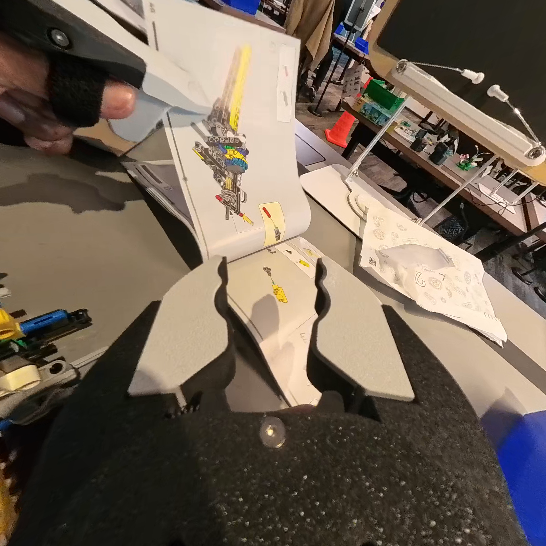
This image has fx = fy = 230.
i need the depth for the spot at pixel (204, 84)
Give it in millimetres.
~166 millimetres

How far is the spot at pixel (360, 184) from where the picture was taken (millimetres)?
~424 millimetres

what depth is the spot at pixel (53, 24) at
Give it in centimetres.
~10.0 centimetres

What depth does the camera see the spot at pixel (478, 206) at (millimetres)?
~1192 millimetres

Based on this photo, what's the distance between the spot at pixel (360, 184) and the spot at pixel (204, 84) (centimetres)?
~33.5 centimetres

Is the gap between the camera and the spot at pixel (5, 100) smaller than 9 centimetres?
No

